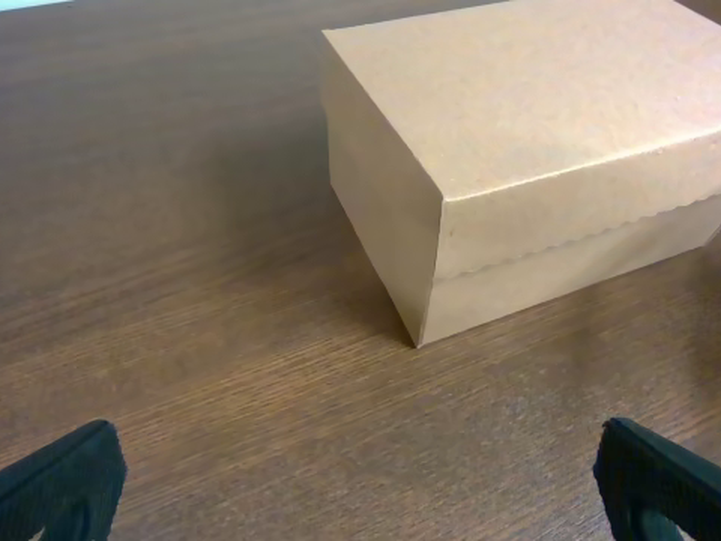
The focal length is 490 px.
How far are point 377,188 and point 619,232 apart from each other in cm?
11.8

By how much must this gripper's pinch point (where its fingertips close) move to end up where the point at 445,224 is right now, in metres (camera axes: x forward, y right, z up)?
(0.077, 0.030, 0.050)

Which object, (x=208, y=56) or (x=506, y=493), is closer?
(x=506, y=493)

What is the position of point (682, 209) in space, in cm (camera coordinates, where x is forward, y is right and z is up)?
(23.6, 15.8, 3.0)

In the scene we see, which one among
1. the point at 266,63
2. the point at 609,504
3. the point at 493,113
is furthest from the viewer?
the point at 266,63

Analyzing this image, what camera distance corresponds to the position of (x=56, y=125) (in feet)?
1.182

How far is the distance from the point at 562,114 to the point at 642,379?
0.135 metres

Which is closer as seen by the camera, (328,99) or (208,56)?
(328,99)

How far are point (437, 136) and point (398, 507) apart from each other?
5.88 inches

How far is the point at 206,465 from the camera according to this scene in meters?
0.208

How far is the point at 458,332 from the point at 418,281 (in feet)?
0.176

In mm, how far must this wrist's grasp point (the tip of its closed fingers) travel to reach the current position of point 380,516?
121

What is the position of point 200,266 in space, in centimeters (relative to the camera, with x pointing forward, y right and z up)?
(27.6, -9.0, 0.2)

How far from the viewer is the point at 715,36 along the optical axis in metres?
0.238

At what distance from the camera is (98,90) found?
39.0 cm

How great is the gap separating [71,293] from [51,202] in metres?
0.082

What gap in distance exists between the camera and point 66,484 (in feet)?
0.256

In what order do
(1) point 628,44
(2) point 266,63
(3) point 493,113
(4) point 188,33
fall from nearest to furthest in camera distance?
1. (3) point 493,113
2. (1) point 628,44
3. (2) point 266,63
4. (4) point 188,33

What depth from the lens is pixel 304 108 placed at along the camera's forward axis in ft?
1.233

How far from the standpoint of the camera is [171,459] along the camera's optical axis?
0.210m

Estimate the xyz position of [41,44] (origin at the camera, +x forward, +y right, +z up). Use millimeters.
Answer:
(440, -288, 204)

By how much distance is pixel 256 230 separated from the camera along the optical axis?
29.5 cm

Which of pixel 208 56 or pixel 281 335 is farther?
pixel 208 56

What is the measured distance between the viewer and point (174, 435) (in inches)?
8.51

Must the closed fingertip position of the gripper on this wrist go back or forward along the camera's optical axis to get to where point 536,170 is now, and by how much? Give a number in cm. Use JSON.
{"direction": "forward", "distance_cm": 7.9}

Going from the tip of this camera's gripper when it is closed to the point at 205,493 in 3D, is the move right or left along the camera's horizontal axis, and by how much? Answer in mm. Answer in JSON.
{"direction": "left", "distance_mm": 64}

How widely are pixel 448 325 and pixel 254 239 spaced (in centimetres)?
12.6
